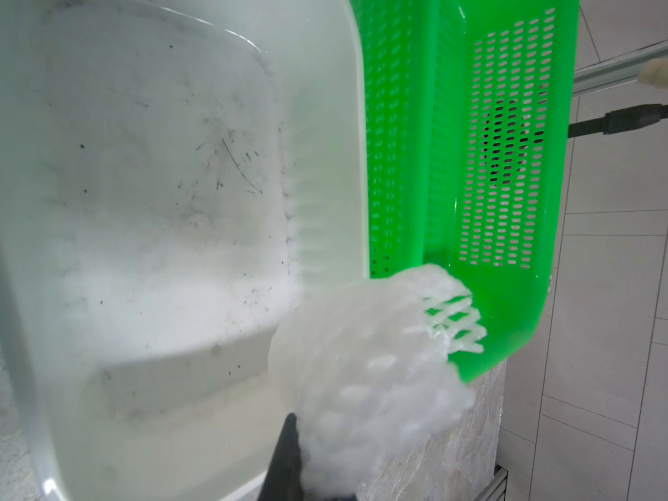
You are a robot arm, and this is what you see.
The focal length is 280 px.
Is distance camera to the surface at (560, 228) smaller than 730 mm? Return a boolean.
true

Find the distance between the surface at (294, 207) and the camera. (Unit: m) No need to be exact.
approx. 0.20 m

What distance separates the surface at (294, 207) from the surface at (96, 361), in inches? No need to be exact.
approx. 6 in

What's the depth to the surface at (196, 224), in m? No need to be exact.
approx. 0.16 m

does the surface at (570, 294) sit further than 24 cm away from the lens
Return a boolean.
true

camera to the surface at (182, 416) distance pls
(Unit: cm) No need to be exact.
approx. 16 cm

